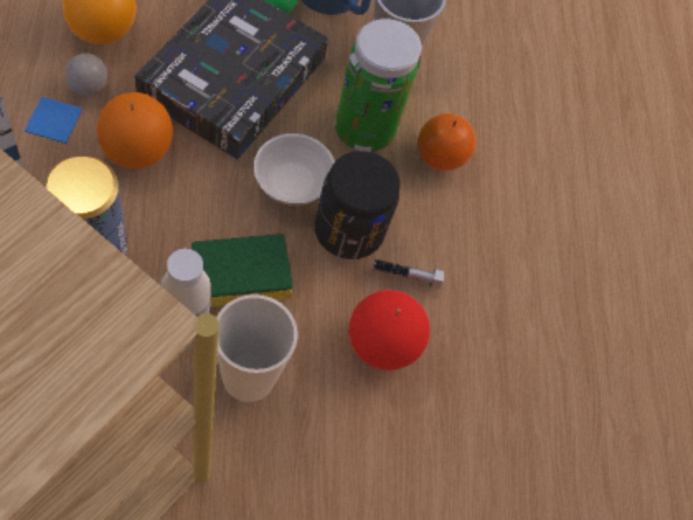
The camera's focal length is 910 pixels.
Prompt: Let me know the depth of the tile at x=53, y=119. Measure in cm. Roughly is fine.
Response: 95 cm

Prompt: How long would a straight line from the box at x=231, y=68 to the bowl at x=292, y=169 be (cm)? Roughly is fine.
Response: 13 cm

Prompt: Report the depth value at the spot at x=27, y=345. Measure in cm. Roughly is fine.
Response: 48 cm

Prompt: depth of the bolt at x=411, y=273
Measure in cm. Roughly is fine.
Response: 92 cm

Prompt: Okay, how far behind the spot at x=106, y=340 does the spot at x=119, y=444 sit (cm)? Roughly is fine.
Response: 14 cm

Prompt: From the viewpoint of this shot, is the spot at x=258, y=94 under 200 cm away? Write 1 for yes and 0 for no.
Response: 1

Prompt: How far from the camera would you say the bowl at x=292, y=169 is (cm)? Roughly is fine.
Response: 97 cm

